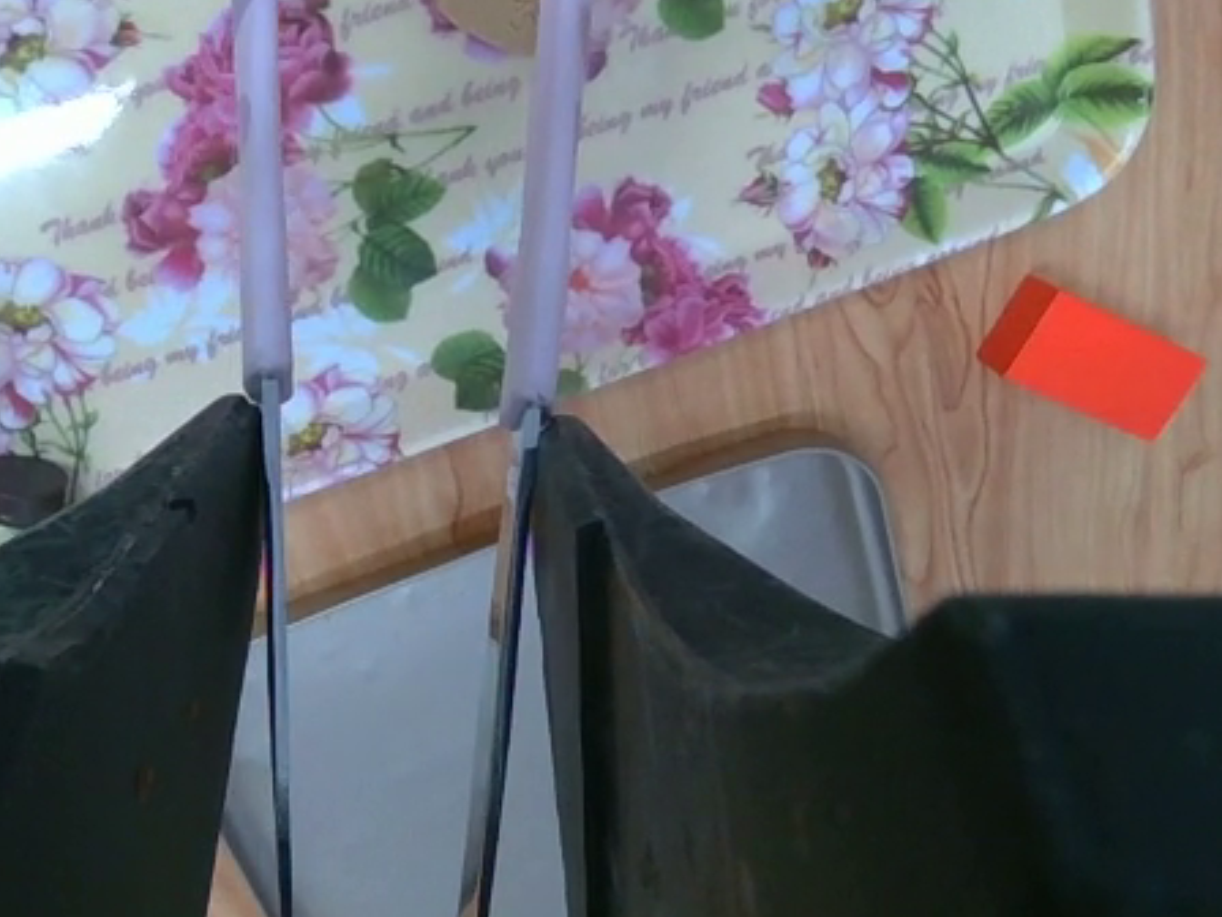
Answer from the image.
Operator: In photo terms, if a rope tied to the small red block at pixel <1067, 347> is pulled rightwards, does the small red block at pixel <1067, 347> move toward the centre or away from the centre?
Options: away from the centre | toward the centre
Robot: away from the centre
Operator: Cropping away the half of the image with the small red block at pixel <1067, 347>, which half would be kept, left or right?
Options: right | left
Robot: left
